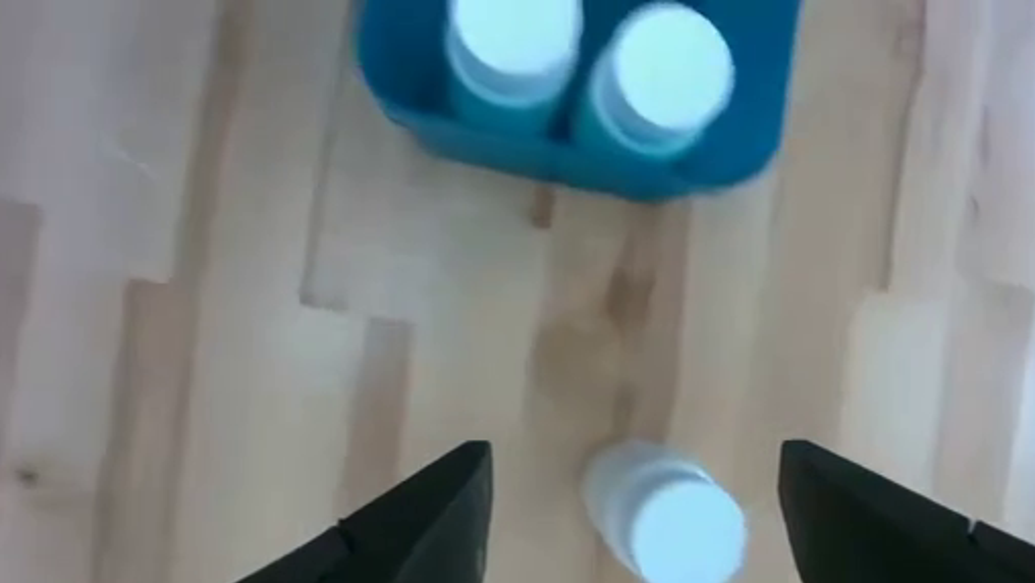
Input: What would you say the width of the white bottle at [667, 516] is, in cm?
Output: 3.6 cm
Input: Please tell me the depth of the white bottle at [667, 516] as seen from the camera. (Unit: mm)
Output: 194 mm
